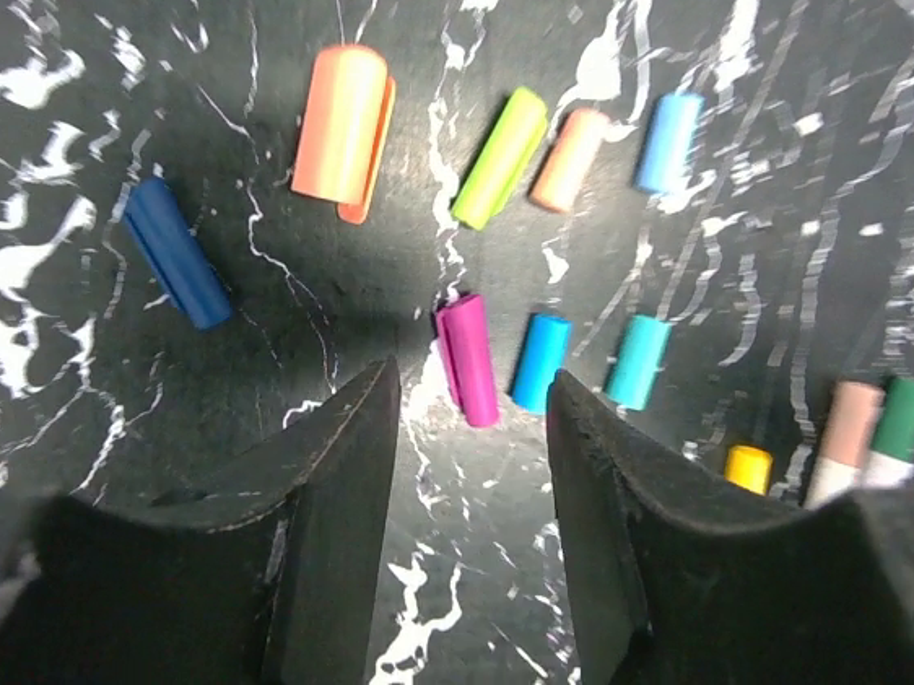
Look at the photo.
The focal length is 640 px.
In real life, the purple cap is about 41 mm long.
As the crow flies, the blue clip near [158, 228] to the purple cap near [462, 319] is 87 mm.
For the blue clip near [158, 228], the width is 14 mm.
Measured along its longest side, the blue clip near [158, 228] is about 41 mm.
The distance from the camera to the blue clip near [158, 228] is 168 mm.
